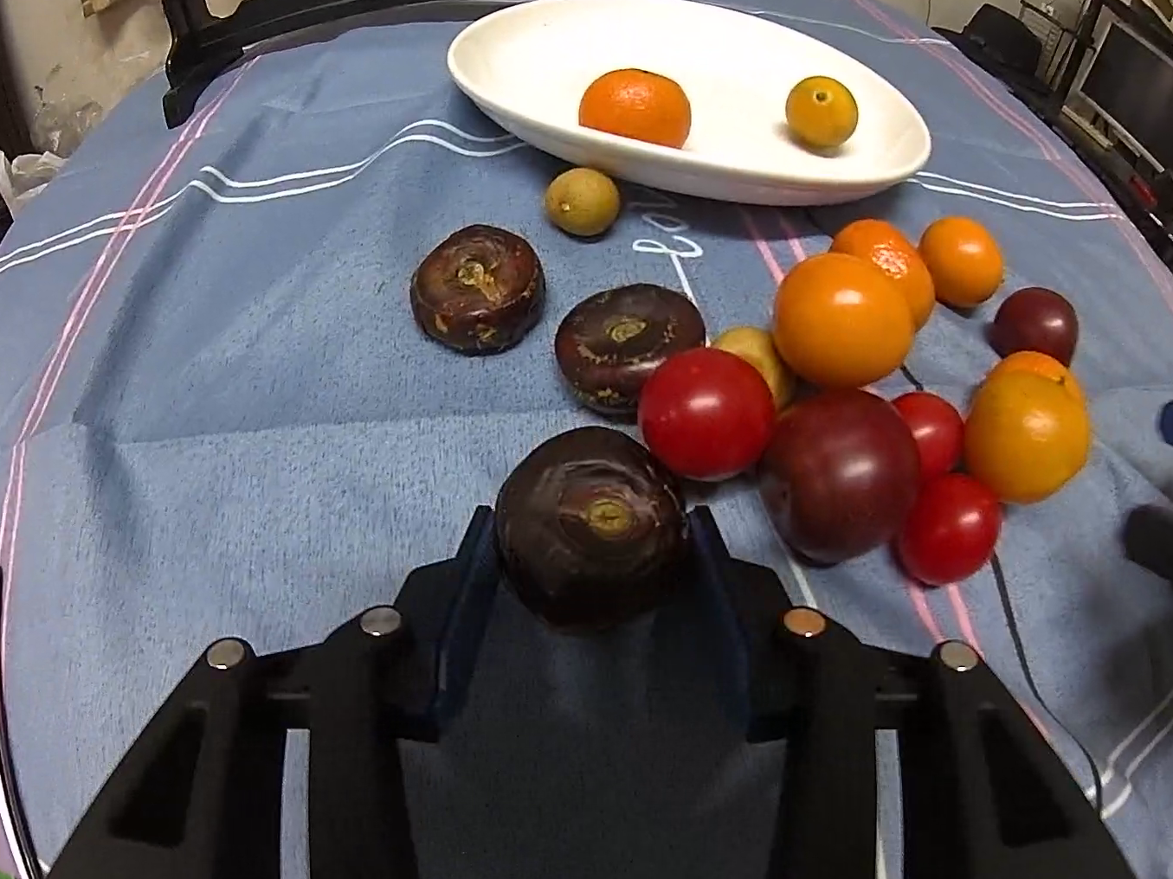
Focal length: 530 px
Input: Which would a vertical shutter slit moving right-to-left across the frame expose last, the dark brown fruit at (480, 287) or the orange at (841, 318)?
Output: The dark brown fruit
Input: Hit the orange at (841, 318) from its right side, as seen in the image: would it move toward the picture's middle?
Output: Yes
